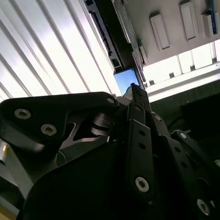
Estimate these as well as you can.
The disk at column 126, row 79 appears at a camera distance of 0.177 m.
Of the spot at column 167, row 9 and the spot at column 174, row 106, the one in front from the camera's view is the spot at column 167, row 9.
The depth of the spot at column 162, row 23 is 0.273 m.
